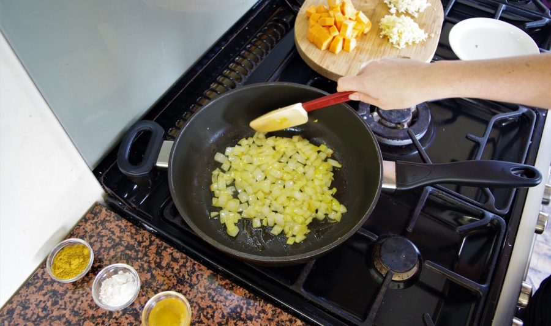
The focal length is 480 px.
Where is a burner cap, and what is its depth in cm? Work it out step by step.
Pixel: (398, 123)
Edges: (367, 123), (430, 123)
Size in the image = 430 - 367 = 63 px
Physical size ≈ 9.3 cm
Distance = focal length · physical size / size in the image = 480 · 9.3 / 63 = 70.9 cm
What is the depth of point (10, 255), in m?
0.535
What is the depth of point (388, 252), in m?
0.597
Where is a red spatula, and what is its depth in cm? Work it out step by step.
Pixel: (295, 113)
Edges: (252, 128), (352, 92)
Size in the image = √((352 - 252)² + (128 - 92)²) = 106 px
Physical size ≈ 14.7 cm
Distance = focal length · physical size / size in the image = 480 · 14.7 / 106 = 66.6 cm
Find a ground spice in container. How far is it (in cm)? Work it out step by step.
Pixel: (70, 261)
Edges: (53, 274), (87, 248)
Size in the image = √((87 - 53)² + (274 - 248)²) = 43 px
Physical size ≈ 5.2 cm
Distance = focal length · physical size / size in the image = 480 · 5.2 / 43 = 58.0 cm
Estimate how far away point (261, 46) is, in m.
0.796
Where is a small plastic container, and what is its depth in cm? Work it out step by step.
Pixel: (108, 275)
Edges: (94, 301), (133, 268)
Size in the image = √((133 - 94)² + (301 - 268)²) = 51 px
Physical size ≈ 6.0 cm
Distance = focal length · physical size / size in the image = 480 · 6.0 / 51 = 56.5 cm
